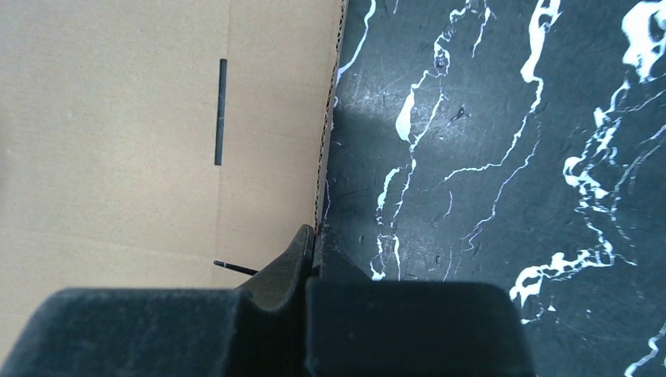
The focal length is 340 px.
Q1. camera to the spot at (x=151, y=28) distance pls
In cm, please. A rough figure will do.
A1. ~19 centimeters

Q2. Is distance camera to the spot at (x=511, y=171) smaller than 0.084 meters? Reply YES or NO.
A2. NO

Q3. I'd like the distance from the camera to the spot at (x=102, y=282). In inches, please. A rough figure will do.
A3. ~9 inches

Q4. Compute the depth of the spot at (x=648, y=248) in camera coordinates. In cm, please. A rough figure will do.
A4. ~20 centimeters

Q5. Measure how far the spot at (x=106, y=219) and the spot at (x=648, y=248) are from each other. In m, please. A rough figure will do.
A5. ~0.33 meters

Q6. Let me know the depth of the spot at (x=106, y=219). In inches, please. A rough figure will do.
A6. ~8 inches

